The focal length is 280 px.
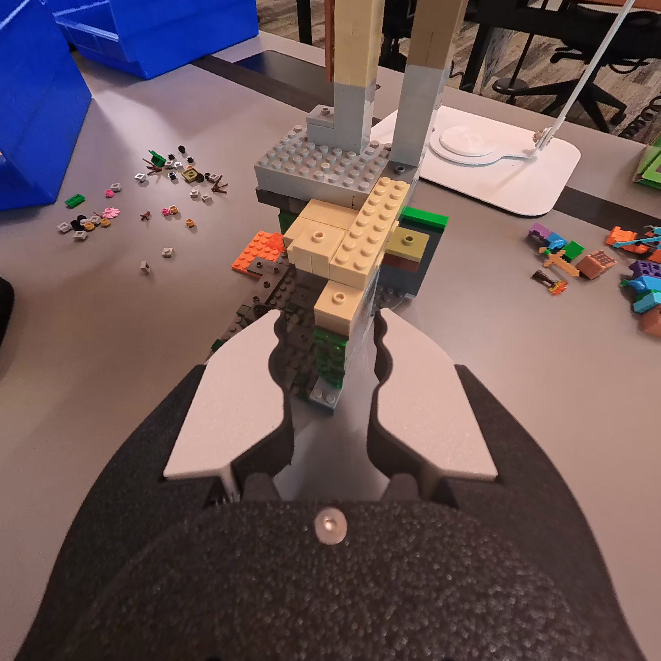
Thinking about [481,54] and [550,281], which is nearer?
[550,281]

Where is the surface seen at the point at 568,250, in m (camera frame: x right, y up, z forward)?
(0.198, 0.067, 0.231)

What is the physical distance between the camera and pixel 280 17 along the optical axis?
10.046 ft

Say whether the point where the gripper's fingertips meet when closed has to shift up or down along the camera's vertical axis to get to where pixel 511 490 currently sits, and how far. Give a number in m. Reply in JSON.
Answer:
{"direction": "down", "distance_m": 0.042}

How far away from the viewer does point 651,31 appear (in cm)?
96.5

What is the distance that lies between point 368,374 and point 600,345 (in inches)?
6.63

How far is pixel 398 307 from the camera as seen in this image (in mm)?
217

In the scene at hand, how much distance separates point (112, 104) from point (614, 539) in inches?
26.96

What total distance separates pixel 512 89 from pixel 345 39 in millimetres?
2813

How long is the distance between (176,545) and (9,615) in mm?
178

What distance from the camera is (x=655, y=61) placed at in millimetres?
2268

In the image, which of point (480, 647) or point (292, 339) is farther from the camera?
point (292, 339)

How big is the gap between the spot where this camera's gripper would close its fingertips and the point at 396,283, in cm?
8.7

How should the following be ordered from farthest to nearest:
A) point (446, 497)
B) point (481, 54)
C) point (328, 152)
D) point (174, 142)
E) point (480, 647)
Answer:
point (481, 54)
point (174, 142)
point (328, 152)
point (446, 497)
point (480, 647)

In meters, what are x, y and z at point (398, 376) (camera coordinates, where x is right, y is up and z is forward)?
(0.021, -0.015, 0.087)

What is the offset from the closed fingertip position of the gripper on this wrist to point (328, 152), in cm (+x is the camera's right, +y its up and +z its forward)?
(-0.1, 8.8, 0.6)

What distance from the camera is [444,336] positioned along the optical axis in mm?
204

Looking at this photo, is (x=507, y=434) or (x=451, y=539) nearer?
(x=451, y=539)

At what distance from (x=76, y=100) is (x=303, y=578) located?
1.892 feet

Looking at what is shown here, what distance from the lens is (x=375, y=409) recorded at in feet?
0.25

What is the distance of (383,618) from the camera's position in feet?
0.13

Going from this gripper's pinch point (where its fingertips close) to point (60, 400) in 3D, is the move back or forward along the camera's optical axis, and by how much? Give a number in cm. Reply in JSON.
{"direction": "forward", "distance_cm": 3.8}

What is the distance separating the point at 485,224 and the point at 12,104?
44.8 centimetres

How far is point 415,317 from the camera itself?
213 millimetres

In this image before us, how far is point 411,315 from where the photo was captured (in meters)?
0.21

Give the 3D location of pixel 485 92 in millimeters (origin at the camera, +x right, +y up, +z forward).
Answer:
(1125, 1727, 2012)

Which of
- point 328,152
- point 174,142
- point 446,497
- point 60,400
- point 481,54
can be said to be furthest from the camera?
point 481,54
